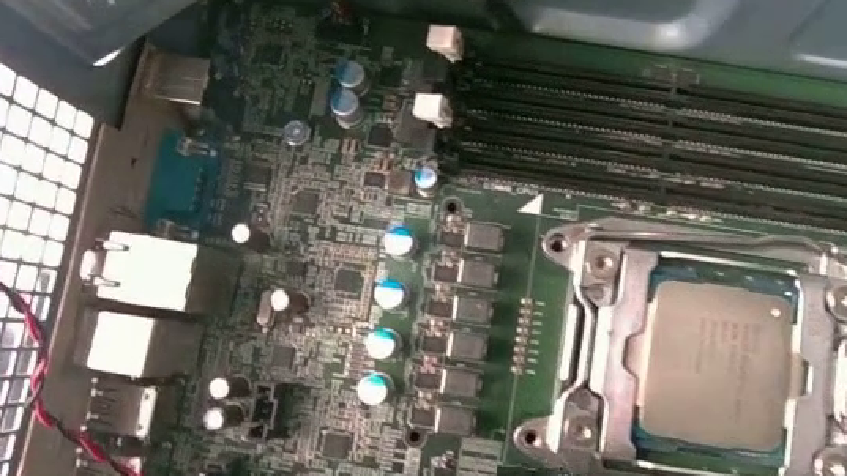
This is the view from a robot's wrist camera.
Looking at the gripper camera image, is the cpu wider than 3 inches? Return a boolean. False
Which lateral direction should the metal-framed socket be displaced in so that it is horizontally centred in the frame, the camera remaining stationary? Left
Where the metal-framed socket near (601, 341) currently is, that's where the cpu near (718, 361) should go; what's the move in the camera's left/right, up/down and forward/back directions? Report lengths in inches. 1.3 inches left, 0.2 inches up, 0.1 inches forward
